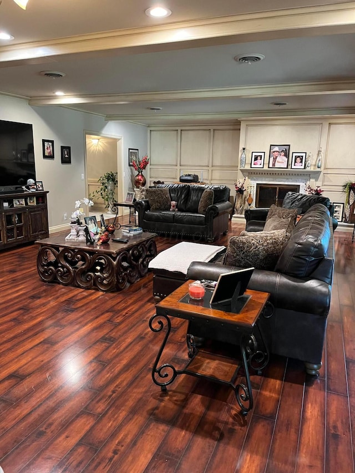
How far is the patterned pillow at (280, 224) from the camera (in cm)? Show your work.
Opposite edges: (264, 224), (294, 226)
Physical size ≈ 35.5 cm
Size in pixels = √((294 − 264)² + (226 − 224)²) = 30 px
Focal length ≈ 340 px
Depth = focal length × physical size ÷ size in pixels = 340 × 35.5 ÷ 30 = 402.3 cm
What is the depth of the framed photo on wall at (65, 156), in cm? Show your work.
Opposite edges: (65, 146), (66, 164)
Physical size ≈ 39.7 cm
Size in pixels = √((66 − 65)² + (164 − 146)²) = 18 px
Depth = focal length × physical size ÷ size in pixels = 340 × 39.7 ÷ 18 = 749.9 cm
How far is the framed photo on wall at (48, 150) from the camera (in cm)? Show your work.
Opposite edges: (48, 139), (48, 159)
Physical size ≈ 40.1 cm
Size in pixels = 159 − 139 = 20 px
Depth = focal length × physical size ÷ size in pixels = 340 × 40.1 ÷ 20 = 681.7 cm
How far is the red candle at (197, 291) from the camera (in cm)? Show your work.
Opposite edges: (196, 281), (196, 299)
Physical size ≈ 11.3 cm
Size in pixels = 299 − 281 = 18 px
Depth = focal length × physical size ÷ size in pixels = 340 × 11.3 ÷ 18 = 213.4 cm
